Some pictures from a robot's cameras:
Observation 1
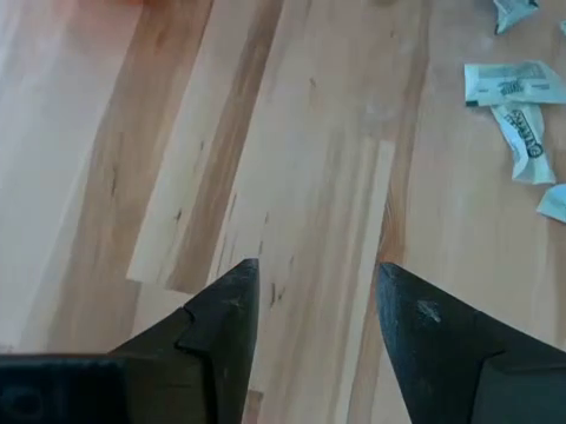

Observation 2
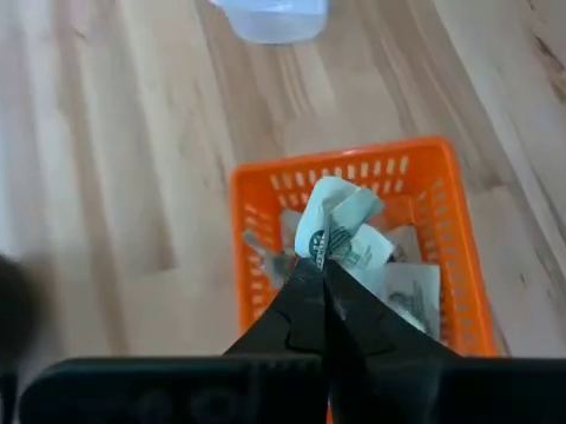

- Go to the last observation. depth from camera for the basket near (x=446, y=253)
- 197 mm
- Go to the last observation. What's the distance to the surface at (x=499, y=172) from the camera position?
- 240 mm
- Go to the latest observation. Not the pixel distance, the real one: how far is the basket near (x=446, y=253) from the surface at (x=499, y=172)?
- 83 mm
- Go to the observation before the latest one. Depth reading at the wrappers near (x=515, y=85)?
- 230 mm
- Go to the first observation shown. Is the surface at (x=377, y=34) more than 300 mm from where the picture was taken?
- No
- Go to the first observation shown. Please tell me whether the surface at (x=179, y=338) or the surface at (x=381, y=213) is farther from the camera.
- The surface at (x=381, y=213)
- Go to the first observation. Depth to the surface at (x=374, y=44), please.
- 245 mm
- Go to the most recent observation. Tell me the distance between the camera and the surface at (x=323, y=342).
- 63 mm
